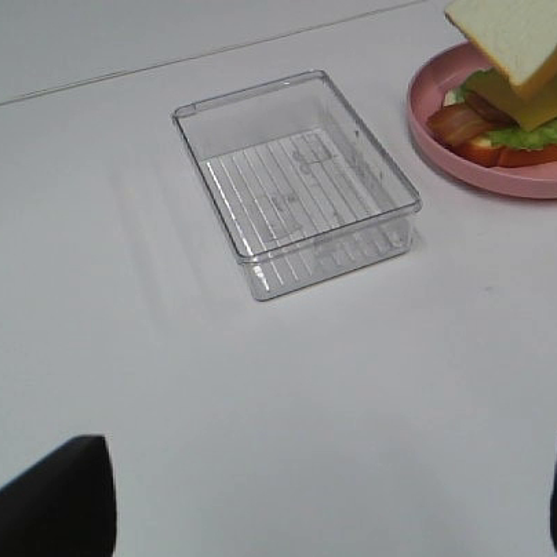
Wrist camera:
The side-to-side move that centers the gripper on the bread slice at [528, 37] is 14.4cm right.
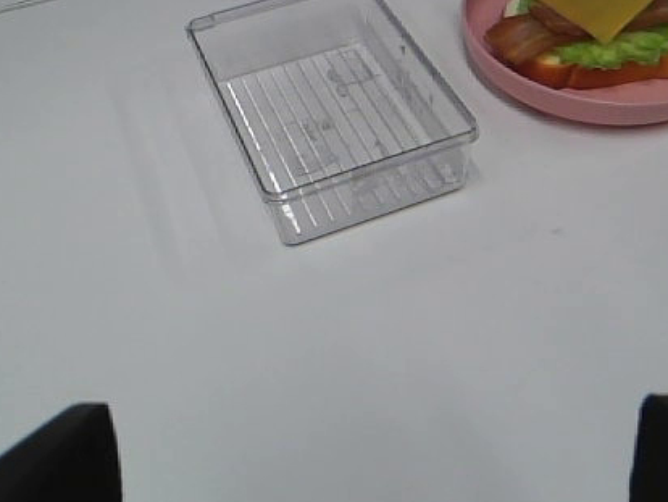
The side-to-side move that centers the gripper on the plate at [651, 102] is 18.0cm right.
